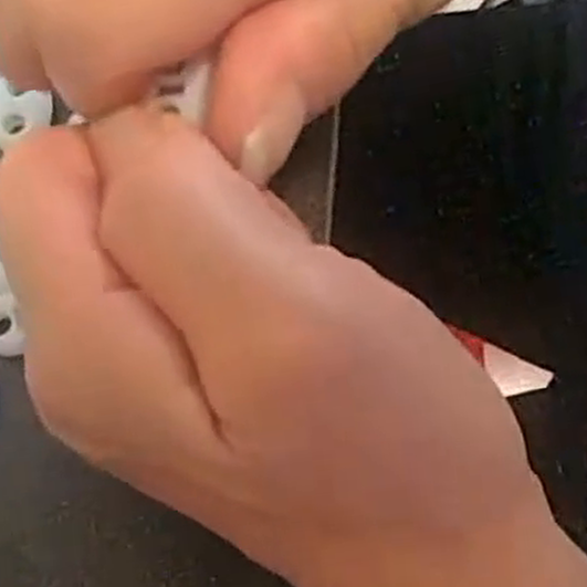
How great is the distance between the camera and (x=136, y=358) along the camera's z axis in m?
0.13

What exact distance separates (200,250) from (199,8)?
0.134 feet

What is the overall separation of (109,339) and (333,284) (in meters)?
0.03

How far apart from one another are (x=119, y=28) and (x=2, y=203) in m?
0.03

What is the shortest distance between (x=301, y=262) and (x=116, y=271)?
2.8 cm

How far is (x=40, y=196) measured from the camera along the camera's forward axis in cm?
14.5

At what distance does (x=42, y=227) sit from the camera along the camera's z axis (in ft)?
0.47

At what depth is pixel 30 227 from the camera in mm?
142

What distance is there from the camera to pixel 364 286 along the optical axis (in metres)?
0.13

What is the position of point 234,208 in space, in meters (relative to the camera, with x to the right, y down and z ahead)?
(-0.009, -0.012, 0.132)

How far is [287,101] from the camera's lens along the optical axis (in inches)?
5.80

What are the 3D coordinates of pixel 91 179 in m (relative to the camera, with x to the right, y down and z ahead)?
(-0.034, -0.019, 0.148)

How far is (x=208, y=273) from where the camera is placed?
122 millimetres

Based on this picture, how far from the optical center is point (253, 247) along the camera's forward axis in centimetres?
12.7

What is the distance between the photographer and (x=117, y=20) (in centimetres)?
13.9

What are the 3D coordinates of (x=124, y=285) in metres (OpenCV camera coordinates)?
(-0.025, -0.001, 0.130)
